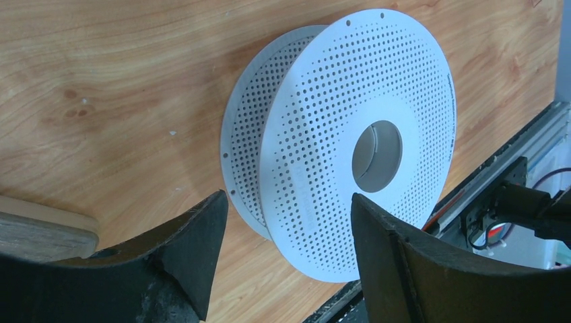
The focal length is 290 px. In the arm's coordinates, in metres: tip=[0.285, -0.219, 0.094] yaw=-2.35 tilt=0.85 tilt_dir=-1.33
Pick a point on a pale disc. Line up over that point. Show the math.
Pale disc: pixel (260, 79)
Where the gripper would land: (268, 187)
Gap right in the picture ≈ 0.022 m, after correcting for the viewing angle (in raw pixels, the point is left of the landing spot)
Gap up in the picture ≈ 0.066 m
Picture right, in the arm's axes = (cos(yaw), sin(yaw)) = (cos(-2.35), sin(-2.35)) = (-0.703, -0.711)
Picture up, in the arm's axes = (-sin(yaw), cos(yaw)) = (0.711, -0.703)
Move = gap right * picture right + gap up * picture up = 0.022 * (-0.703, -0.711) + 0.066 * (0.711, -0.703) = (0.031, -0.062) m
Target = tip + move = (0.285, -0.219) + (0.031, -0.062) = (0.316, -0.281) m
Length of the move = sqrt(0.031^2 + (-0.062)^2) = 0.069 m
Lined up before the move (within 0.02 m)? 0.069 >= 0.02, so no
